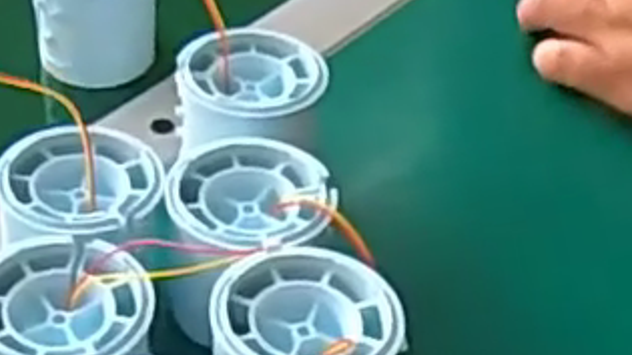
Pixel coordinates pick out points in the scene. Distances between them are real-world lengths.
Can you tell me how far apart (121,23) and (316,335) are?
0.674 ft

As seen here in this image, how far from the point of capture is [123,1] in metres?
0.520

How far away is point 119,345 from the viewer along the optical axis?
35.3cm

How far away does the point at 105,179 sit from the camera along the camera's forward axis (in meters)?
0.413

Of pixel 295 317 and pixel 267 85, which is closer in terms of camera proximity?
pixel 295 317

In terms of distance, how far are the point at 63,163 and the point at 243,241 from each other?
0.229 feet

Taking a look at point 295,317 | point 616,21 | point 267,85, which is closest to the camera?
point 295,317

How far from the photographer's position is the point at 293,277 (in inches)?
15.05

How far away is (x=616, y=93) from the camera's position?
527mm

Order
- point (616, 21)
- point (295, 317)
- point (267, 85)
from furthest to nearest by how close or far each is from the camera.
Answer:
1. point (616, 21)
2. point (267, 85)
3. point (295, 317)

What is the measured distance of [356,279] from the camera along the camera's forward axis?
38.3cm

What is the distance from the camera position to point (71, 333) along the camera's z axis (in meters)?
0.363

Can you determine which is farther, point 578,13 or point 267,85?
point 578,13

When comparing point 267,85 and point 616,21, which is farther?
point 616,21

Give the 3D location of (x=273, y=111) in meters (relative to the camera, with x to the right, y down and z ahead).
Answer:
(-0.015, -0.024, 0.453)

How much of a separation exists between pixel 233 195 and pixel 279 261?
3.9cm

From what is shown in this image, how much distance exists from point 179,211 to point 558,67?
209 millimetres

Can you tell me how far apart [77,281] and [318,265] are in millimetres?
74

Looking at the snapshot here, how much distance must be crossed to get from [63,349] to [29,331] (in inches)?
0.56

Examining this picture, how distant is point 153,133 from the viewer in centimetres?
50.5

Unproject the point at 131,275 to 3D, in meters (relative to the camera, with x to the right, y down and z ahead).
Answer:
(-0.055, 0.029, 0.370)

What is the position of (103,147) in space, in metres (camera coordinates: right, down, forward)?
(-0.073, -0.010, 0.421)

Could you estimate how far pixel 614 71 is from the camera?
1.719ft
